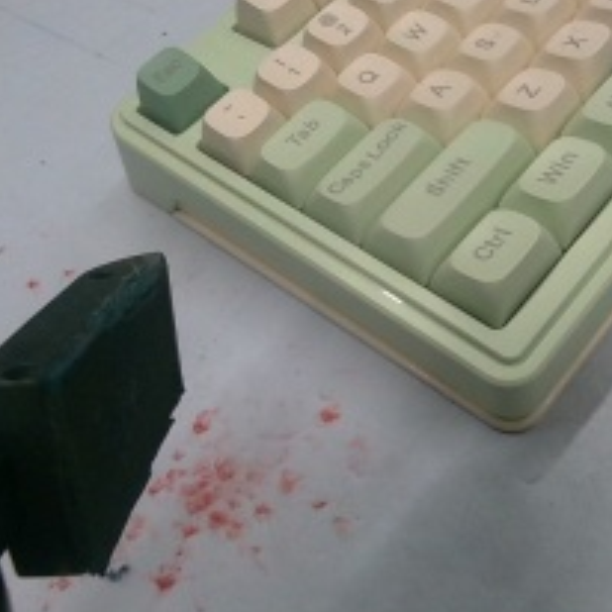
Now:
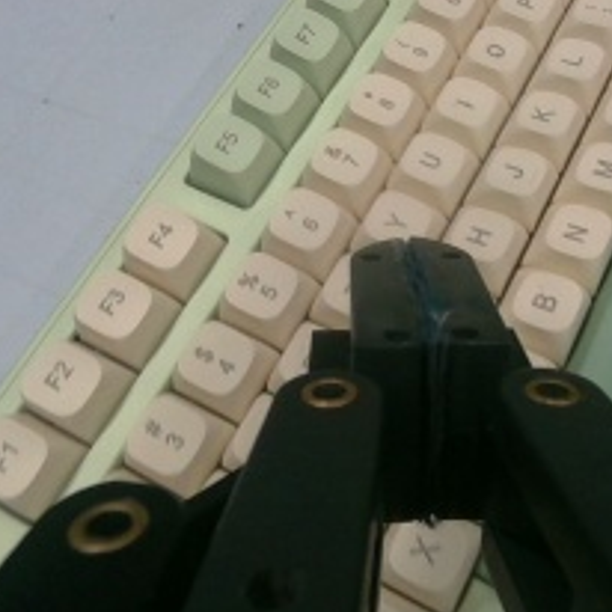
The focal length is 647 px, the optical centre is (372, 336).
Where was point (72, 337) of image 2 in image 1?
out of view
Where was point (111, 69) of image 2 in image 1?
out of view
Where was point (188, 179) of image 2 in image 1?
out of view
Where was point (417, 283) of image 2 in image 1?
out of view
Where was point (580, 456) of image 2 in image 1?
on the gripper
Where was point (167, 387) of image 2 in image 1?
out of view
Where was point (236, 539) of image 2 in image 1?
on the gripper
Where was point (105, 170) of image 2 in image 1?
out of view
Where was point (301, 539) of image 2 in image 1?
on the gripper
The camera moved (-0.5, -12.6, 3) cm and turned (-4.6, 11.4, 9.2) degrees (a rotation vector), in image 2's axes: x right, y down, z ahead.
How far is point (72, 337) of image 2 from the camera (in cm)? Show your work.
Match in image 1: out of view, so can't triangulate
Depth ≈ 14.3 cm
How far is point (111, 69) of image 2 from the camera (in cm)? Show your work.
Match in image 1: out of view, so can't triangulate
Depth ≈ 22.7 cm
